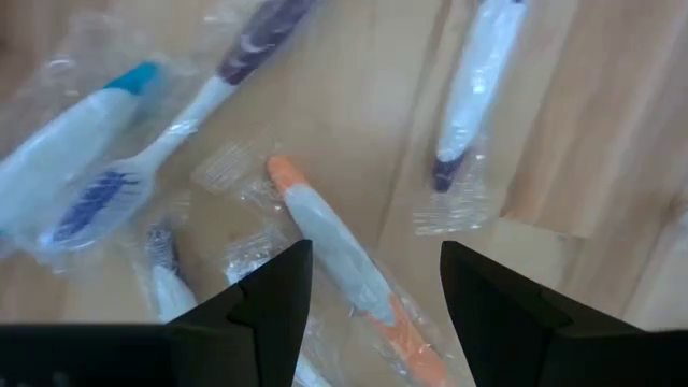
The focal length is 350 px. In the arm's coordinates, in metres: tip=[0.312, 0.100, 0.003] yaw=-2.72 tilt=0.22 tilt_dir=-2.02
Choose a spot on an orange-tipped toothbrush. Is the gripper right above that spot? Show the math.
Orange-tipped toothbrush: at (355, 273)
Where the gripper would land: (365, 237)
Error right in the picture ≈ -0.004 m
Error up in the picture ≈ -0.012 m
Picture right, in the arm's axes = (cos(yaw), sin(yaw)) = (cos(-2.72), sin(-2.72)) = (-0.912, -0.409)
Picture up, in the arm's axes = (-sin(yaw), cos(yaw)) = (0.409, -0.912)
Move = error right × picture right + error up × picture up = -0.004 × (-0.912, -0.409) + (-0.012) × (0.409, -0.912) = (-0.001, 0.013) m
Goal = tip + move = (0.312, 0.100) + (-0.001, 0.013) = (0.311, 0.113) m
Distance to move = √((-0.001)² + 0.013²) = 0.013 m
Lined up (within 0.02 m)? 0.013 < 0.02, so yes
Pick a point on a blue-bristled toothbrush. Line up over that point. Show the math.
Blue-bristled toothbrush: at (54, 156)
Where the gripper would land: (365, 237)
Error right in the picture ≈ -0.090 m
Error up in the picture ≈ 0.032 m
Picture right, in the arm's axes = (cos(yaw), sin(yaw)) = (cos(-2.72), sin(-2.72)) = (-0.912, -0.409)
Picture up, in the arm's axes = (-sin(yaw), cos(yaw)) = (0.409, -0.912)
Move = error right × picture right + error up × picture up = -0.090 × (-0.912, -0.409) + 0.032 × (0.409, -0.912) = (0.095, 0.008) m
Goal = tip + move = (0.312, 0.100) + (0.095, 0.008) = (0.407, 0.108) m
Distance to move = √(0.095² + 0.008²) = 0.095 m
Lined up already (within 0.02 m)? 0.095 ≥ 0.02, so no
